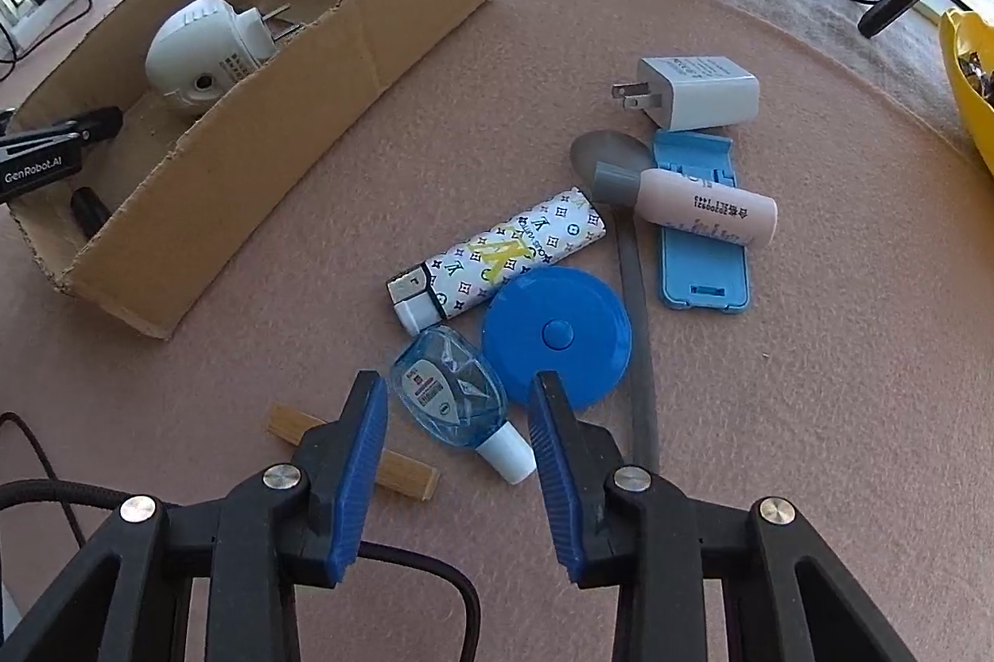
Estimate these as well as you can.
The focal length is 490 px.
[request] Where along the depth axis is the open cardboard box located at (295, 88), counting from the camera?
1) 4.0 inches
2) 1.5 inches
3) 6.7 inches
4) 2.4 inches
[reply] 3
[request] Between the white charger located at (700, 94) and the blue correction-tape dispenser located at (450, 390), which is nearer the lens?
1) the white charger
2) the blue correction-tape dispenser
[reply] 2
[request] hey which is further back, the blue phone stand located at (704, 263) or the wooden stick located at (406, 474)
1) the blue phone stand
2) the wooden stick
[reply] 1
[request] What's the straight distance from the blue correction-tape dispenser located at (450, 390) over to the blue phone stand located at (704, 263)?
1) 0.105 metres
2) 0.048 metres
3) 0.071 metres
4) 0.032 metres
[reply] 1
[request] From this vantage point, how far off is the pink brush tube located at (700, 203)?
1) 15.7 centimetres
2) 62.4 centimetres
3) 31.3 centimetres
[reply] 1
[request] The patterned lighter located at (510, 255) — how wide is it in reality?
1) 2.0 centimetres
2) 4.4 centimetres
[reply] 1
